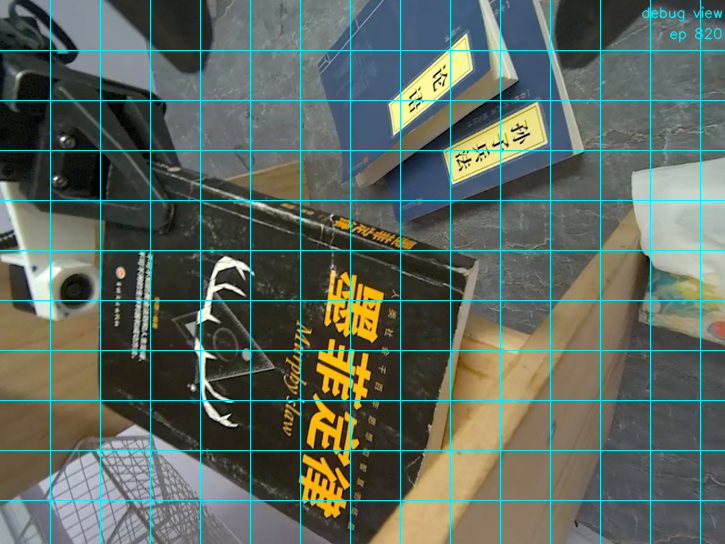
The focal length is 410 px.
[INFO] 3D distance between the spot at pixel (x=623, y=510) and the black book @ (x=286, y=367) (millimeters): 390
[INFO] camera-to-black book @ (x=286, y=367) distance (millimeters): 200
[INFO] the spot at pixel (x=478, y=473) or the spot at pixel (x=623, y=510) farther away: spot at pixel (x=623, y=510)
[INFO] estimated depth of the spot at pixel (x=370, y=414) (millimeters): 181
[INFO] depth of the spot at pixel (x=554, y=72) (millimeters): 290
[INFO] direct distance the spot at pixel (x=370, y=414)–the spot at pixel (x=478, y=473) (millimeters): 77
